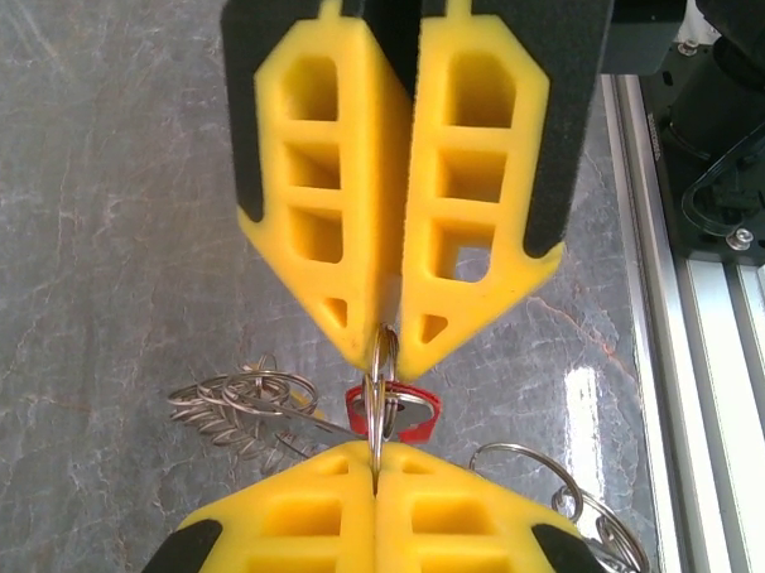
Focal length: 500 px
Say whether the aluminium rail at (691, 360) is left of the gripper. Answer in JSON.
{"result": false}
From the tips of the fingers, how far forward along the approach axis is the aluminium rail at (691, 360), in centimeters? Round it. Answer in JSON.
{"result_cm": 16}
